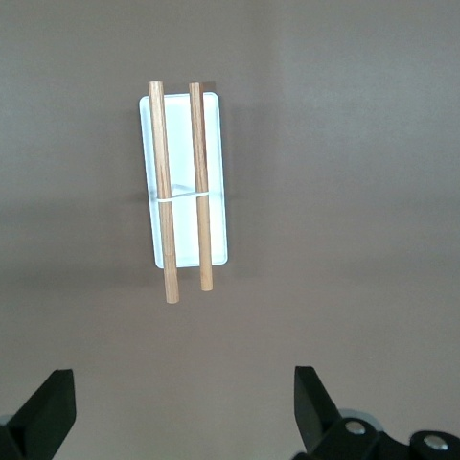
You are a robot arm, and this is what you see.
### How far are the tips of the gripper jaws from the rack at (184,145)?
approximately 15.3 inches

